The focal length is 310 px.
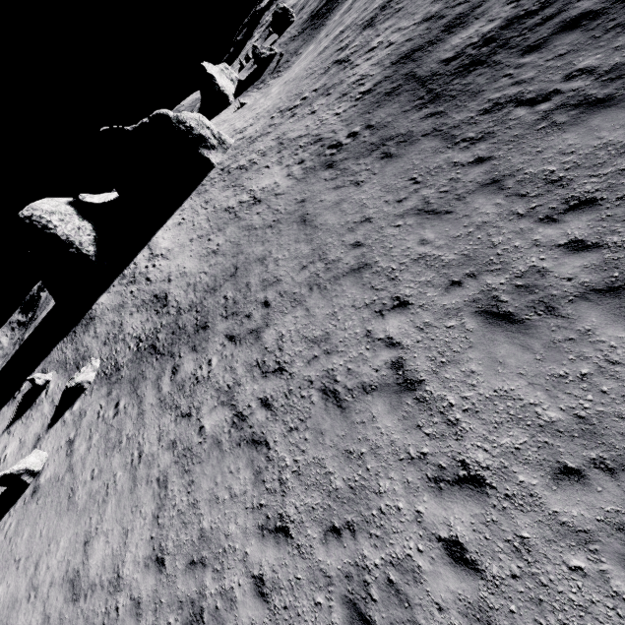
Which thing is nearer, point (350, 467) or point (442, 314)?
point (350, 467)

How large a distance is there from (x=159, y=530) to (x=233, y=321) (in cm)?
709

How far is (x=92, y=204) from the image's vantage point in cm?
2544

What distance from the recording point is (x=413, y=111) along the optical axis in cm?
1247

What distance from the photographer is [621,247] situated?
5.52 metres

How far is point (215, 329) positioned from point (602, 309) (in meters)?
12.1

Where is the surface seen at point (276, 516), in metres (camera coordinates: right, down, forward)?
(-0.82, 4.56, 7.05)

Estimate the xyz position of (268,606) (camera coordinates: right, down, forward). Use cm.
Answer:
(-86, 571, 610)

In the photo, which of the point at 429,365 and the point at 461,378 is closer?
the point at 461,378

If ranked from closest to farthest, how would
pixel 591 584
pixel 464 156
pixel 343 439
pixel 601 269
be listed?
pixel 591 584, pixel 601 269, pixel 343 439, pixel 464 156

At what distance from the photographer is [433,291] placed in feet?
25.0

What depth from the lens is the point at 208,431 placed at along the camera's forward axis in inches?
396

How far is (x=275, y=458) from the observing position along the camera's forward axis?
793cm

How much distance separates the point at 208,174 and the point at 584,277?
28.6 meters

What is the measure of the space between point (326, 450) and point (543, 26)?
46.8 feet

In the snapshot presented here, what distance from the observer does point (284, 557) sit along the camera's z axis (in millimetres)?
6430

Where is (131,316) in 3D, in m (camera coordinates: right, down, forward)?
(-11.18, 0.24, 19.40)

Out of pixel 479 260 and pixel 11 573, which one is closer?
pixel 479 260

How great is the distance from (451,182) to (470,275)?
3.52 m

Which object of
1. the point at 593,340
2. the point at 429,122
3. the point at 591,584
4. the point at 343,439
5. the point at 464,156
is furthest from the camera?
the point at 429,122

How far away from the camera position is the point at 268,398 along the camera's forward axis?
926 centimetres

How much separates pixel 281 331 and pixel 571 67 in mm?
10866

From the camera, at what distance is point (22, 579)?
11.0 meters
